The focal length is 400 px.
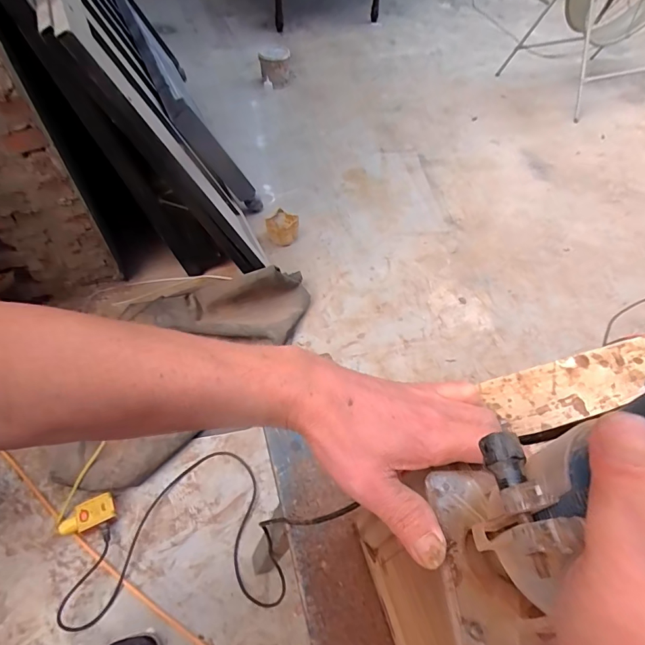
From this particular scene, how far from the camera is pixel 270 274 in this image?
129.5cm

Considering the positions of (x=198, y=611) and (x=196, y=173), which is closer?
(x=198, y=611)

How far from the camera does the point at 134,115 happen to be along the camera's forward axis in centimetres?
84.3

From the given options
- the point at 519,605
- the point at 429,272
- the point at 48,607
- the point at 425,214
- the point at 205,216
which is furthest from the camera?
the point at 425,214

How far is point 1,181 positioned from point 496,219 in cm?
176.2

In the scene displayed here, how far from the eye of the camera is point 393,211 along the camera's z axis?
69.91 inches

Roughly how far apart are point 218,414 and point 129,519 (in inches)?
37.15

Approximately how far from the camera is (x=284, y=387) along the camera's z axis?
0.245 meters

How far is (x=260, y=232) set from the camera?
69.44 inches

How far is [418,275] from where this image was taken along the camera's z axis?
153.8 centimetres

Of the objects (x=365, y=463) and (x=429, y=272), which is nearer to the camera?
(x=365, y=463)

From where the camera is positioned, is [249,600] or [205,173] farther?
[205,173]

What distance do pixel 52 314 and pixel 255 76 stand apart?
108.61 inches

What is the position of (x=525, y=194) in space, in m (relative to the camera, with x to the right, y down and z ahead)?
(0.963, -0.607, 1.918)

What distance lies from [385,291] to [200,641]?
43.95 inches

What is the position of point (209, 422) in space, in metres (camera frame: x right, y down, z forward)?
(-0.070, 0.063, 0.253)

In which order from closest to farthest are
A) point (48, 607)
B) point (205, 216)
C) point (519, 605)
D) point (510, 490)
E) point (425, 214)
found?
point (510, 490) → point (519, 605) → point (48, 607) → point (205, 216) → point (425, 214)

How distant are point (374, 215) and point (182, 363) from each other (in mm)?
1613

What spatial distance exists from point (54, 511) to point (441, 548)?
3.585 feet

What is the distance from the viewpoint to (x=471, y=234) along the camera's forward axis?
1683mm

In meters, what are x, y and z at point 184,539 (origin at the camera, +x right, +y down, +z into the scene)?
(-0.330, 0.521, 0.969)

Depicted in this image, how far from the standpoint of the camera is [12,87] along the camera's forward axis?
0.863 meters

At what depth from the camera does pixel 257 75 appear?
2484mm
